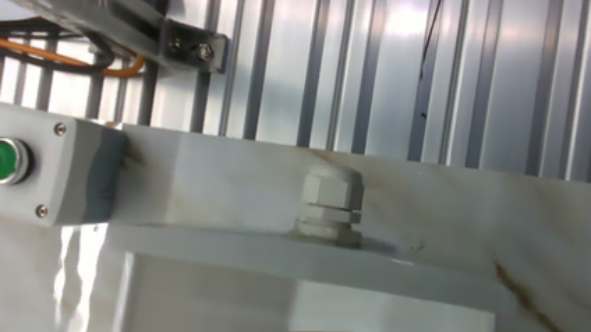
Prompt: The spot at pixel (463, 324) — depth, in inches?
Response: 10.6

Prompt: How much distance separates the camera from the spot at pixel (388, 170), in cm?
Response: 43.8

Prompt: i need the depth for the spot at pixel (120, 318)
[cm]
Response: 26.8

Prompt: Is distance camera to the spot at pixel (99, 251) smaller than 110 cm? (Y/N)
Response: Y

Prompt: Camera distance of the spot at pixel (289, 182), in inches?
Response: 17.7

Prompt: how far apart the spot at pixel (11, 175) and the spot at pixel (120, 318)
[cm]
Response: 17.1

